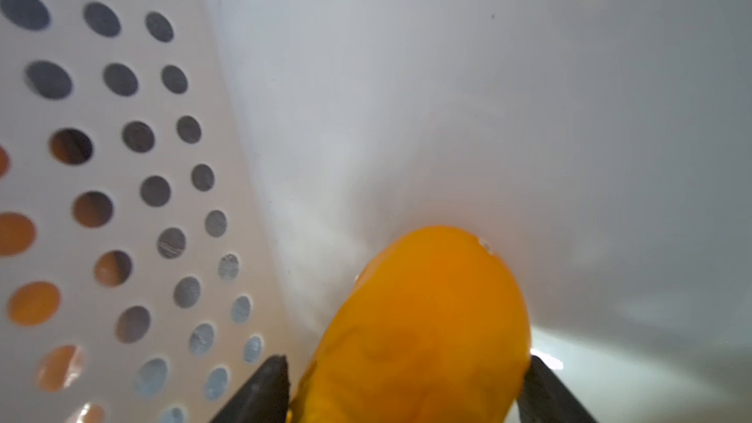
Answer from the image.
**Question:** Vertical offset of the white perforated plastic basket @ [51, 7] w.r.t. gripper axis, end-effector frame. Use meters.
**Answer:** up 0.085 m

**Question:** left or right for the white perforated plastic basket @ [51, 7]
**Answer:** left

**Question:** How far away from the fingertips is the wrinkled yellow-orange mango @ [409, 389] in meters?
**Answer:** roughly 0.025 m

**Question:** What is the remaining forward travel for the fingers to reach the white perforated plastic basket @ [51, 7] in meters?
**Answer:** roughly 0.023 m

